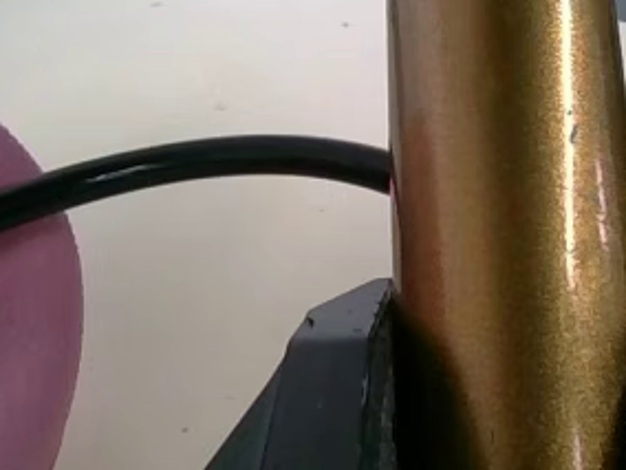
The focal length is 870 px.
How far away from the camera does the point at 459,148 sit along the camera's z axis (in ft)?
0.27

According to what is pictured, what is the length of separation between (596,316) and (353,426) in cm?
2.5

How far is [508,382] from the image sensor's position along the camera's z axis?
0.07 m

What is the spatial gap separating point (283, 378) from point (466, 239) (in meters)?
0.02

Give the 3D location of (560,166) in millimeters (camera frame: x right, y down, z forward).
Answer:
(23, -6, 79)

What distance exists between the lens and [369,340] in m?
0.07

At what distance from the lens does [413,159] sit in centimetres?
8.6

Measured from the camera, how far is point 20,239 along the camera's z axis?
0.514 ft

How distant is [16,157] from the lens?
17.0 cm

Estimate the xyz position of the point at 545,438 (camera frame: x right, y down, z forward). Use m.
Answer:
(0.019, 0.017, 0.071)

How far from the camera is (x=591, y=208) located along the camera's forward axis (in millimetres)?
78

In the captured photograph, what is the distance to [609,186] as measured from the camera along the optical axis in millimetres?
80

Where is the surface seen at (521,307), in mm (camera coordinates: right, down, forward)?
(18, 6, 75)

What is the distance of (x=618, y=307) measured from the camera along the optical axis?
0.247ft
